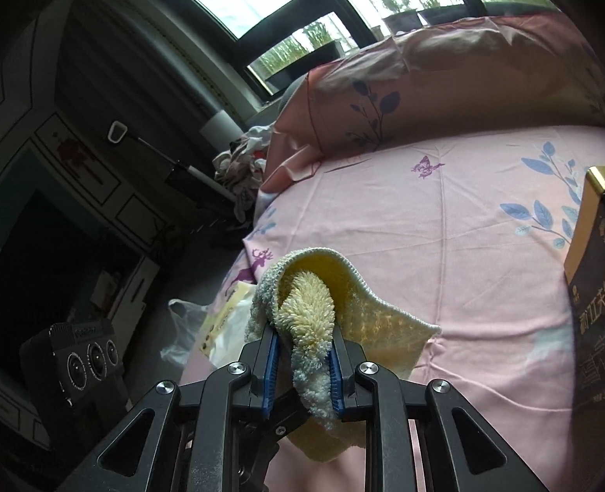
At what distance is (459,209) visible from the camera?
255 millimetres

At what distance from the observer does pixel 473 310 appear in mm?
179

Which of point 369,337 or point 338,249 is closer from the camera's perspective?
point 369,337

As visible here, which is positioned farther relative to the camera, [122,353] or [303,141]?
[122,353]

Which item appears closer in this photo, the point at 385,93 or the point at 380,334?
the point at 380,334

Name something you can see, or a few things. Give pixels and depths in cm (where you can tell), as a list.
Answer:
- dark tea box (592, 290)
- towel (307, 317): 9.2 cm
- plastic bag (183, 329): 78.3 cm

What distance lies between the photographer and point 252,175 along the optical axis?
0.63 m

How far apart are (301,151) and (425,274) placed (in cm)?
41.9

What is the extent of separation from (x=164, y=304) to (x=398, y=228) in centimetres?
182.9

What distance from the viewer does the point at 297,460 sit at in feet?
0.55

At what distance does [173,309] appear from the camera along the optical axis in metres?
0.76

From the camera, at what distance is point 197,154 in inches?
52.49

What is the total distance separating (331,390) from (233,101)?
4.595 ft

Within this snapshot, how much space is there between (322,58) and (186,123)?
0.83 metres

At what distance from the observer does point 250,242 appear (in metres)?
0.47

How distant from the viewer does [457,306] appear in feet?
0.63

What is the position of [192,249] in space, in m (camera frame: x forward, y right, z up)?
(1.915, -0.945, -0.021)

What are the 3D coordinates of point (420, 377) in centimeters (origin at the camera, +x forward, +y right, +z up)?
(17.1, 10.6, -11.5)
